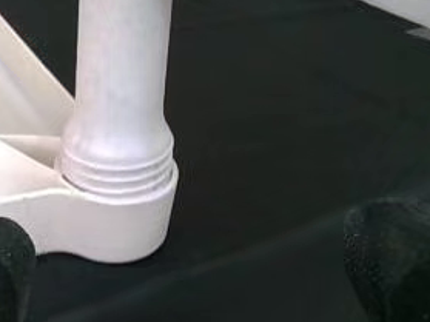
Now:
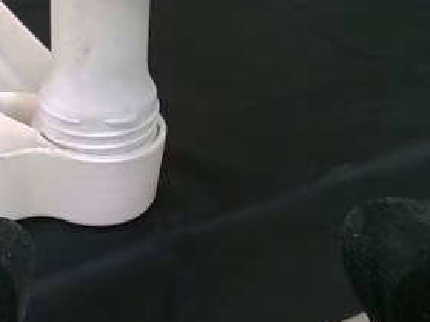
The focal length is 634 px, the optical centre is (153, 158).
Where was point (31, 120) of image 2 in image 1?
[53, 163]
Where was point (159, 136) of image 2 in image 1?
[171, 180]
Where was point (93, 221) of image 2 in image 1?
[108, 258]
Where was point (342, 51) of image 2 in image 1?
[349, 93]
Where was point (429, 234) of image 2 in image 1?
on the gripper
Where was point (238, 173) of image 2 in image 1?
[245, 212]
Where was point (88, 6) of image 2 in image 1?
[110, 62]
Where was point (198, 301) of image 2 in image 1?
out of view
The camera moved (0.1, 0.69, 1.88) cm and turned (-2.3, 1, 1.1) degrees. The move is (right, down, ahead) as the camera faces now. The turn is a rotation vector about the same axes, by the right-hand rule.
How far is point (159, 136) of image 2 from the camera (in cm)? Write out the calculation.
Match in image 1: (171, 180)
Lens distortion: small
Without the rotation = (171, 180) rotated by (2.3, -1, -1.1) degrees = (160, 154)
Shift in y = 154 - 136 = 18 px
Pixels from centre = 154 - 158 = -4 px
Depth = (focal length * move down - pixels from centre * move ahead) / shift = (634 * 0.69 - (-4) * 1.88) / 18 = (437.46 - (-7.52)) / 18 = 444.98 / 18 = 24.7 cm
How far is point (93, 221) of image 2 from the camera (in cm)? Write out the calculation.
Match in image 1: (108, 258)
Lens distortion: small
Without the rotation = (108, 258) rotated by (2.3, -1, -1.1) degrees = (99, 233)
Shift in y = 233 - 221 = 12 px
Pixels from centre = 233 - 158 = 75 px
Depth = (focal length * move down - pixels from centre * move ahead) / shift = (634 * 0.69 - 75 * 1.88) / 12 = (437.46 - 141) / 12 = 296.46 / 12 = 24.7 cm
